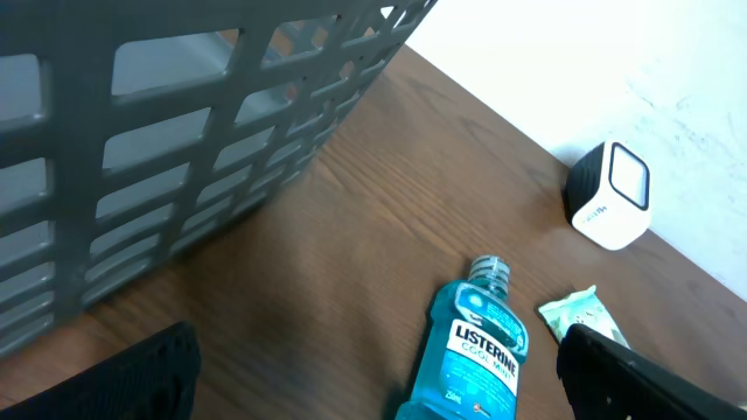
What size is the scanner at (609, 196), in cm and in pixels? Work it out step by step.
Physical size ≈ 13.0 cm
Endpoints: (576, 163), (645, 231)
Apparent size = √((645 − 576)² + (231 − 163)²) = 97 px
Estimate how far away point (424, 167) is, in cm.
38.8
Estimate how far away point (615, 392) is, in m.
0.073
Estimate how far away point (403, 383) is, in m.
0.234
